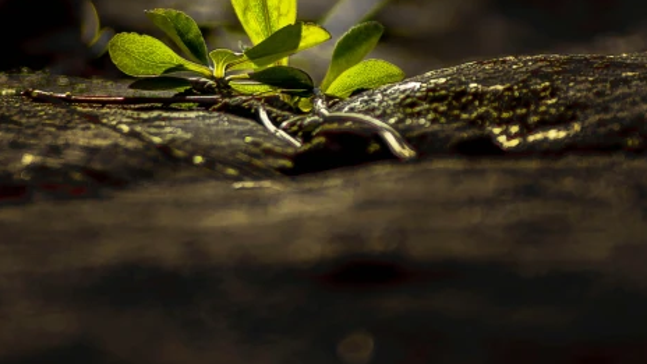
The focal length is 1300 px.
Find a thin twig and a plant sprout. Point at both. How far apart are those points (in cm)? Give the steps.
Thin twig: at (117, 99), depth ≈ 27.6 cm
Plant sprout: at (257, 59), depth ≈ 26.4 cm
Gap across the image ≈ 3.1 cm
Depth gap = 27.6 - 26.4 = 1.2 cm
Total distance = √(gap across the image² + depth gap²) = √(3.1² + 1.2²) = 3.3 cm
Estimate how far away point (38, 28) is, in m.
0.36
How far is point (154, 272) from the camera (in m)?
0.20
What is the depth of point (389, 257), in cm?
19.5
